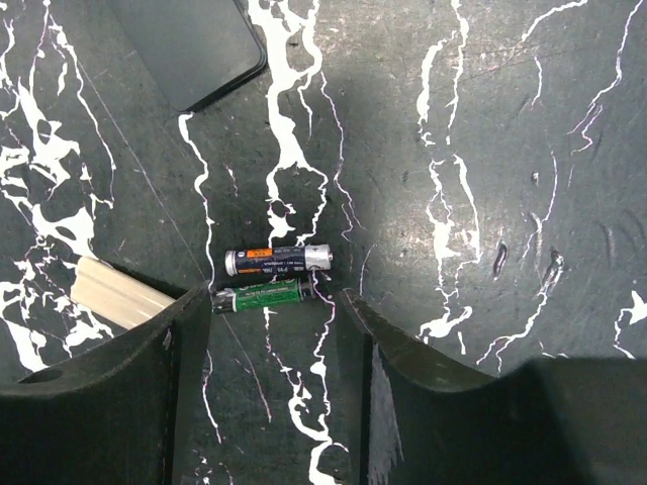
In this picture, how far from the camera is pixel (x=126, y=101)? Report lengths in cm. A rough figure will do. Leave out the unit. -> 16
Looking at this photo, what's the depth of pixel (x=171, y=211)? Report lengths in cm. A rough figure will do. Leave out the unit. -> 18
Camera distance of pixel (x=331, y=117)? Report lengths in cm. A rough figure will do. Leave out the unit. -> 16
